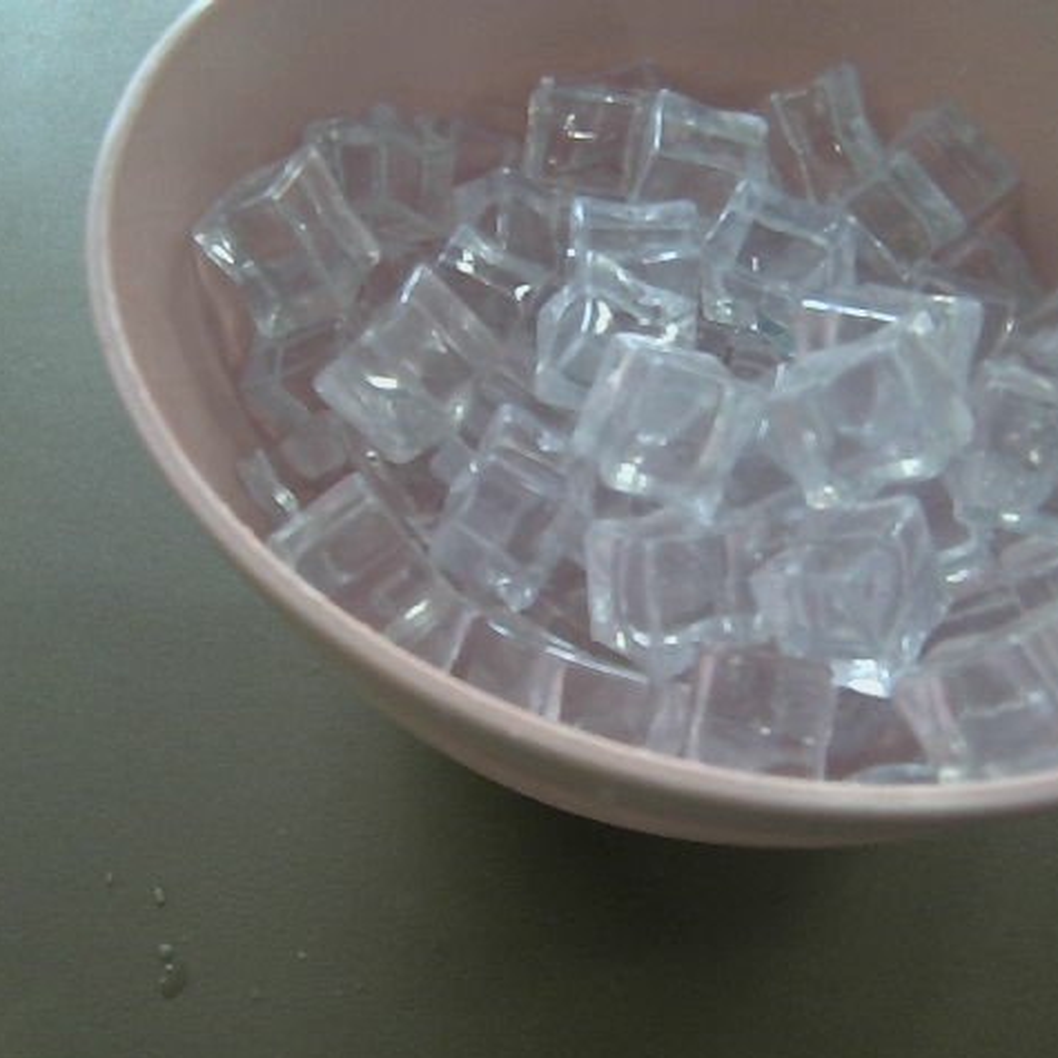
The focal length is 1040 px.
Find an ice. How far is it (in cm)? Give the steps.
Pixel: (286, 234)
Edges: (245, 178), (336, 315)
Apparent size = √((336 - 245)² + (315 - 178)²) = 164 px
Physical size ≈ 2.9 cm
Distance from the camera = focal length × physical size / apparent size = 1040 × 2.9 / 164 = 18.4 cm
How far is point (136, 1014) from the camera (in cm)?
18.3
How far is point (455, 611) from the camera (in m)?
0.165
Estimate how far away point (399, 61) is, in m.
0.211
